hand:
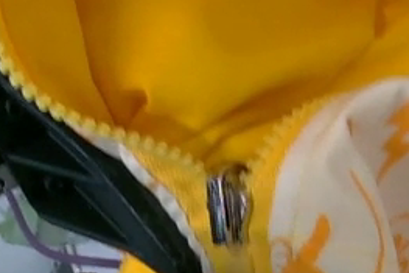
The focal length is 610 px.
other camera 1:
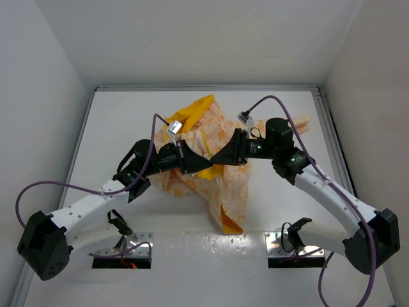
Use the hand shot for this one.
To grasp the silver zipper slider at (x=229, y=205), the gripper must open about 1 cm.
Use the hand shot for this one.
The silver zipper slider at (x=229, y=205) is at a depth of 14 cm.
